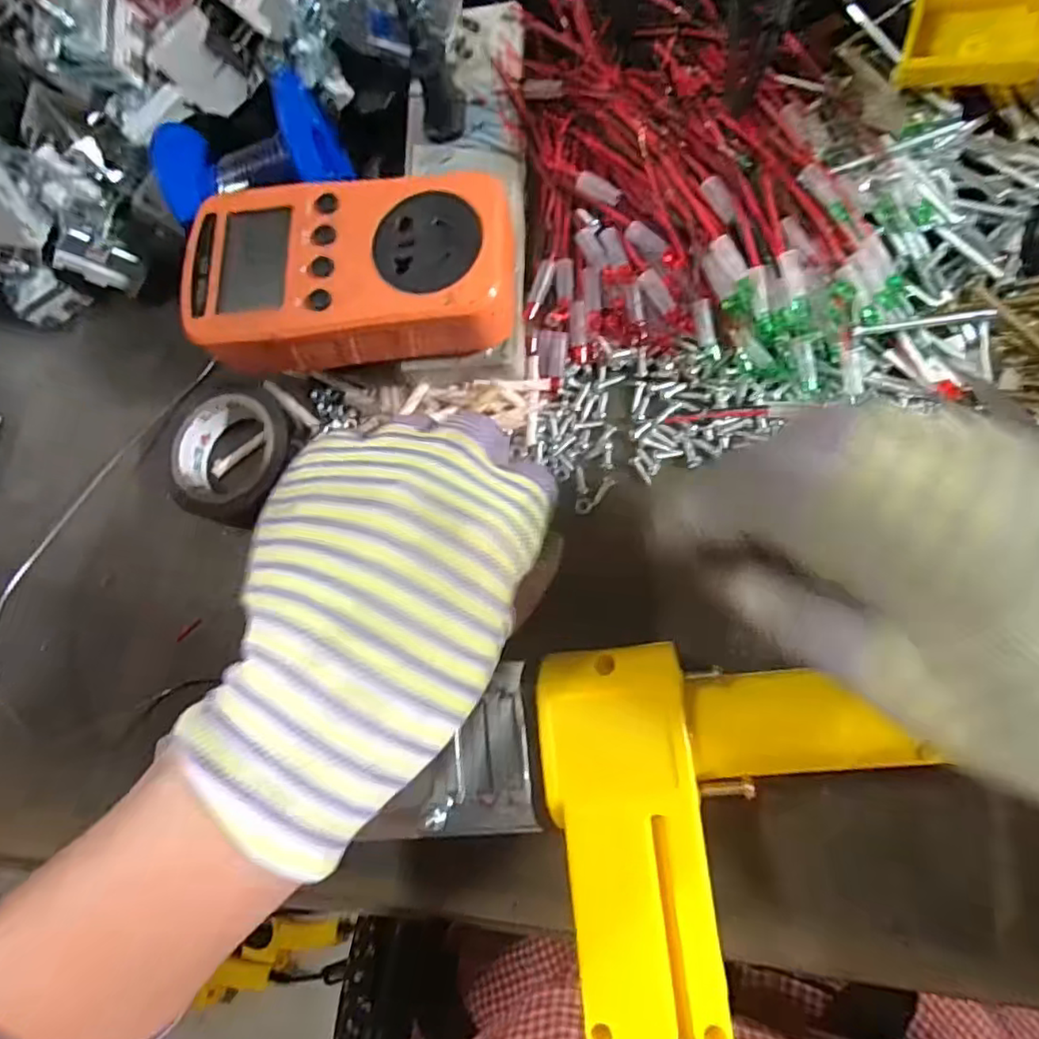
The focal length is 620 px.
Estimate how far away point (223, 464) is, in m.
0.271
